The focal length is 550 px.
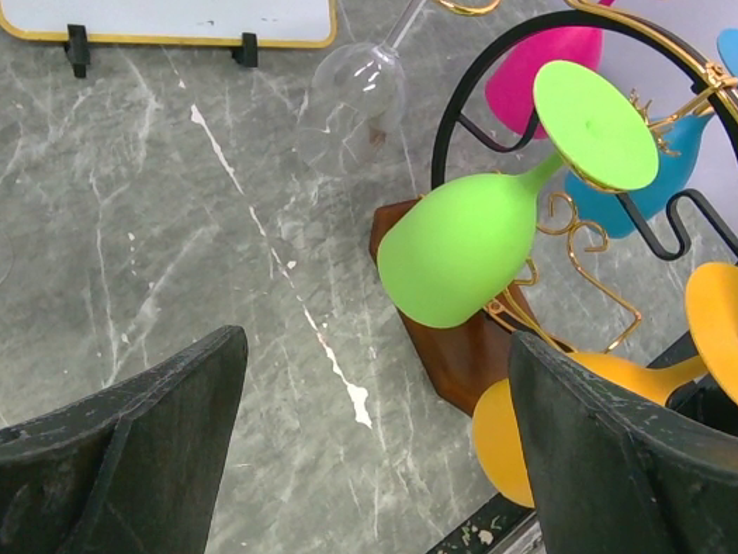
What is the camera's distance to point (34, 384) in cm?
36.6

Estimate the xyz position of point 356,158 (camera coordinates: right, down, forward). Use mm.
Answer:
(-10, -92, 424)

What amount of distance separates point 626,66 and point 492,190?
2.156 feet

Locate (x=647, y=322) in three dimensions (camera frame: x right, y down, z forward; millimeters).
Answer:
(320, 52, 623)

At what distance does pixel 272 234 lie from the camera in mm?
480

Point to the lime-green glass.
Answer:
(460, 245)

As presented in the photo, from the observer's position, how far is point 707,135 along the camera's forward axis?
75.4 centimetres

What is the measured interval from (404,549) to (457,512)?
55 mm

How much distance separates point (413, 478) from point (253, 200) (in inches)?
10.67

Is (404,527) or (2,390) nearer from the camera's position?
(2,390)

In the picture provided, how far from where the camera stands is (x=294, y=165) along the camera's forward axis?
51.8 cm

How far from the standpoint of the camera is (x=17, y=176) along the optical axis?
41.5cm

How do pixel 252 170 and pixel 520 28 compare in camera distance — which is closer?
pixel 520 28

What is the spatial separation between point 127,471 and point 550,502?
0.244ft

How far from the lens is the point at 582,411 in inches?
3.75

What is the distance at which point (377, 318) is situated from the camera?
486mm

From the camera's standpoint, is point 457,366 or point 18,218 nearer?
point 18,218

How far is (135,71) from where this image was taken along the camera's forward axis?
0.492 m
